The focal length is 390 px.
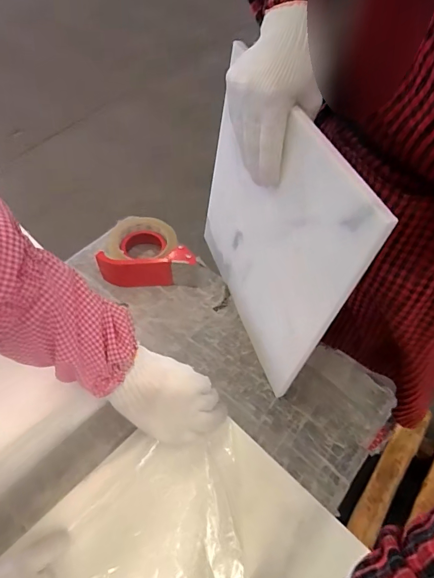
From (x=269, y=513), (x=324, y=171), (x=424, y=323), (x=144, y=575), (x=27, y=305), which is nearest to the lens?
(x=27, y=305)

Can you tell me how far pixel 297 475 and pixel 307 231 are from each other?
0.290 m

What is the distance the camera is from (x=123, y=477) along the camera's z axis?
43.5 cm

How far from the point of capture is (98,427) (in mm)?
480

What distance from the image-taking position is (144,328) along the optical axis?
1.839 feet

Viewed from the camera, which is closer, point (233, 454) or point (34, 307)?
point (34, 307)

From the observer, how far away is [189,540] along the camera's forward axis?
406 mm

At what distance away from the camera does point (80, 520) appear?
1.344ft

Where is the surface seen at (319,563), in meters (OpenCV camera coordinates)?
(0.104, 0.279, 0.396)

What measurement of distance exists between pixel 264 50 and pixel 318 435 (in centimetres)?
43.6

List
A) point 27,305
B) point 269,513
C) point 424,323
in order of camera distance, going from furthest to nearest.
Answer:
point 424,323 → point 269,513 → point 27,305

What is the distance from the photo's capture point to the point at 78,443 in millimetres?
469

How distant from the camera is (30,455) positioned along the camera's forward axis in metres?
0.432

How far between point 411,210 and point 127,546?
0.462 meters

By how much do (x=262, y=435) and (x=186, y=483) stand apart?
0.109 meters

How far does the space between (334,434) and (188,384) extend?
0.669 feet

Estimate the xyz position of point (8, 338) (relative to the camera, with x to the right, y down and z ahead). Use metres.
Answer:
(-0.160, 0.038, 0.300)

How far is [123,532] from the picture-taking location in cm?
40.9

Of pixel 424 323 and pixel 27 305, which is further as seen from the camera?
pixel 424 323

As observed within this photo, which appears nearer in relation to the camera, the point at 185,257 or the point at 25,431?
the point at 25,431

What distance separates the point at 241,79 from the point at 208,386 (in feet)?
1.054

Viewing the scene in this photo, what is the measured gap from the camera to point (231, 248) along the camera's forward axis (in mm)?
564

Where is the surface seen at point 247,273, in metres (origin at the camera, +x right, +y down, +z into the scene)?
(0.042, -0.022, 0.539)
